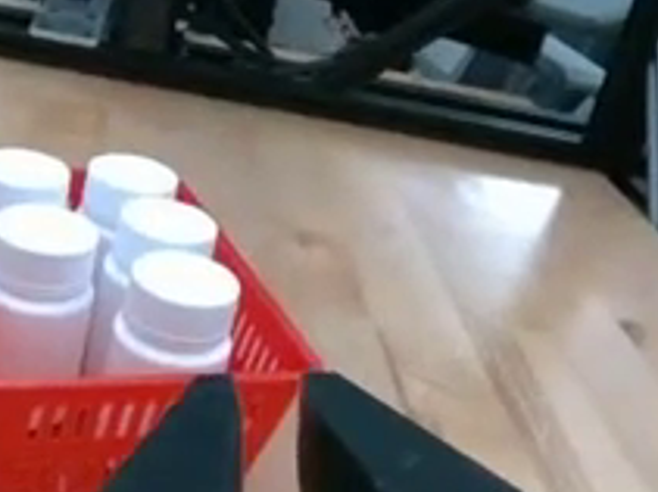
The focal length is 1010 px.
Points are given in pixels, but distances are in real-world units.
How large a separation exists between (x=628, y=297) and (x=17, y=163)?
374mm

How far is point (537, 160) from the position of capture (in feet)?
2.610

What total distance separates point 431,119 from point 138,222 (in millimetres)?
464

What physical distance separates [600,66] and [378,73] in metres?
0.302

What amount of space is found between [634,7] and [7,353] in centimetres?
59.1

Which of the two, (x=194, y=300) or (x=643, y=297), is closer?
(x=194, y=300)

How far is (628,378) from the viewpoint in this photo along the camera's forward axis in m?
0.513

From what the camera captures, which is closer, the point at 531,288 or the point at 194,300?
the point at 194,300

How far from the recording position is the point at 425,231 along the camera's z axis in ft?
1.991

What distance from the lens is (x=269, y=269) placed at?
0.508 metres

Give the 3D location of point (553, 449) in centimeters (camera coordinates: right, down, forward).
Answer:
(9.0, 8.4, 43.5)

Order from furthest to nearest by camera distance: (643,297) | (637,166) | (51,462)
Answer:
(637,166) → (643,297) → (51,462)

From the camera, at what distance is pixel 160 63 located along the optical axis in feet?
2.358

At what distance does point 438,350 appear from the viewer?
18.91 inches

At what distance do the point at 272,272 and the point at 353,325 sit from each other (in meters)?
0.053

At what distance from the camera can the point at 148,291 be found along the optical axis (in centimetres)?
31.4

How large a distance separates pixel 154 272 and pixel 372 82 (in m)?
0.498

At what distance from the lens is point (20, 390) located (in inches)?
10.91

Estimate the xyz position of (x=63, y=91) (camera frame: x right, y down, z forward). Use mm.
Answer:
(-179, -104, 660)

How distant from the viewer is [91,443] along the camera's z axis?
0.301 m

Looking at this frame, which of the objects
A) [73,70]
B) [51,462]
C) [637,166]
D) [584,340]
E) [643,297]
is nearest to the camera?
[51,462]

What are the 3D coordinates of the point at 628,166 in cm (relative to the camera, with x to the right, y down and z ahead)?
(21.8, -6.0, 79.5)
